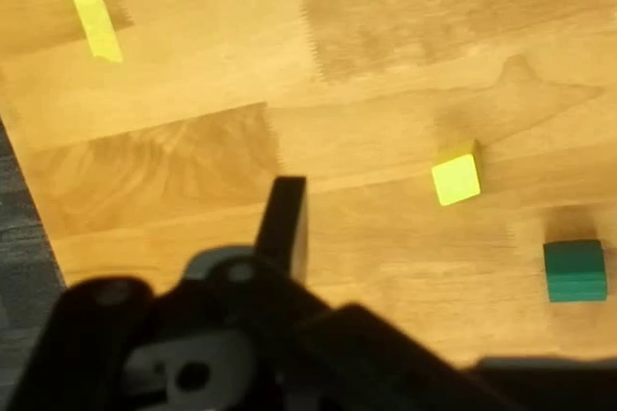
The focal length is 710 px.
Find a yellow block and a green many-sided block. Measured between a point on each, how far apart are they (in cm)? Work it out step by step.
Yellow block: at (458, 181), depth ~ 47.3 cm
Green many-sided block: at (574, 256), depth ~ 47.7 cm
Difference across the image ~ 9.3 cm
Depth difference = 47.7 - 47.3 = 0.4 cm
Straight-line distance = sqrt(difference across the image**2 + depth difference**2) = sqrt(9.3**2 + 0.4**2) = 9.3 cm
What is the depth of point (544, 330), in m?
0.525
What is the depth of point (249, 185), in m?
0.548
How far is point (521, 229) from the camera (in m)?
0.507
